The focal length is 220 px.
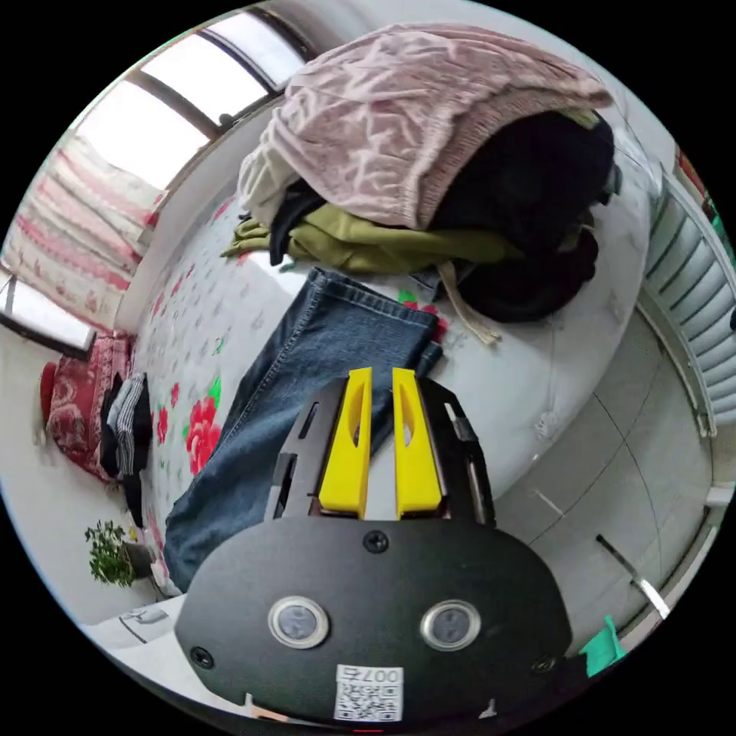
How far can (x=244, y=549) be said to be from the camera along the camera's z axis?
0.132 feet

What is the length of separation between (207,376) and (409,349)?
0.449 meters

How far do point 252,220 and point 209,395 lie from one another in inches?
18.72

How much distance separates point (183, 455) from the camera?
0.407 metres

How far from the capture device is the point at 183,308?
625 mm

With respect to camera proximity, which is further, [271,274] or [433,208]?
[271,274]

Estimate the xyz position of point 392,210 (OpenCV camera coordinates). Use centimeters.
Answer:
(2.3, -16.7, 17.7)

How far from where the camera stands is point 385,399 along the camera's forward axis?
0.741ft

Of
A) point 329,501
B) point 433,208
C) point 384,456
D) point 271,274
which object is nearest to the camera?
point 329,501

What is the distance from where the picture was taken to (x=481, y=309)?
208 mm

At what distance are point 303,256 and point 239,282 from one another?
0.770 feet

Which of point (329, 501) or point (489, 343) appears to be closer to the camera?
point (329, 501)

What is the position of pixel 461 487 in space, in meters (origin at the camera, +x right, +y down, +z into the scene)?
(0.030, 0.035, 0.061)

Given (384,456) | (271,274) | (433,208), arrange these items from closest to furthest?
(433,208) < (384,456) < (271,274)

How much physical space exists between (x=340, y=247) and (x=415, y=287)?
12.2 centimetres

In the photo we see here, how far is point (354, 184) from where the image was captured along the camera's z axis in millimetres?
198

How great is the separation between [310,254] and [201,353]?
0.387 meters

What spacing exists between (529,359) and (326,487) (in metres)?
0.223

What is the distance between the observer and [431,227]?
0.588 ft

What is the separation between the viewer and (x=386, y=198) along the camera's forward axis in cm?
17.4

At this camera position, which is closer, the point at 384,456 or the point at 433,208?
the point at 433,208

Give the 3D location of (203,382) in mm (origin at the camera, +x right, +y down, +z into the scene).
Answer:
(-383, 12, 412)

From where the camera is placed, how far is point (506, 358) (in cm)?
19.6
